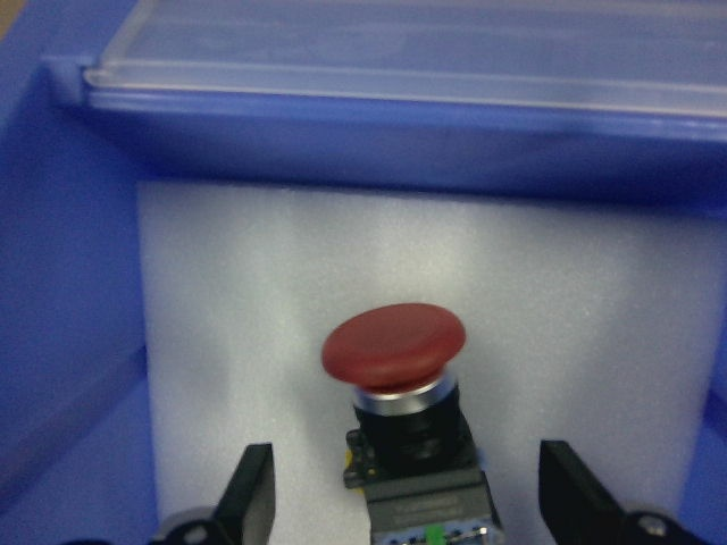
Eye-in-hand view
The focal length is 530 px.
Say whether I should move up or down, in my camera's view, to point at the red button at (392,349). up
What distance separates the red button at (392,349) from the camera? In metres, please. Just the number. 0.147
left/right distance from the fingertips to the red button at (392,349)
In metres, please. left: 0.004
